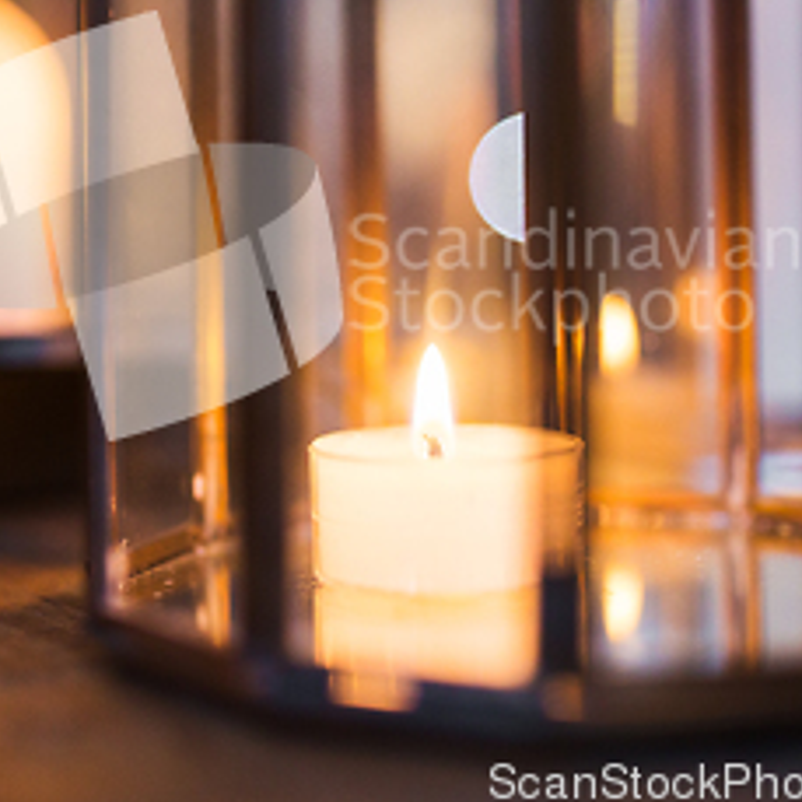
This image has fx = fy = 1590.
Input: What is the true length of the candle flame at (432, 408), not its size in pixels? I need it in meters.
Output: 0.017 m.
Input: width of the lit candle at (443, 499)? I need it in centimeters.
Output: 3.7 cm.
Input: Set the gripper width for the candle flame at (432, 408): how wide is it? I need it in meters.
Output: 0.006 m.
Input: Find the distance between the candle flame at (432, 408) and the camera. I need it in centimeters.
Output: 24.2 cm.
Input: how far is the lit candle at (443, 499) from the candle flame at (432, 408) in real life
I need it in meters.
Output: 0.026 m.
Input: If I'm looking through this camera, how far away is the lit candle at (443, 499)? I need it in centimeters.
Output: 21.9 cm.
